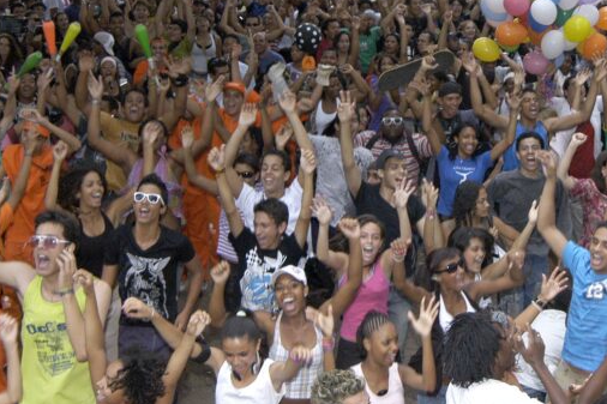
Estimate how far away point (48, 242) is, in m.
5.22
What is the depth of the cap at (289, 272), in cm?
540.0
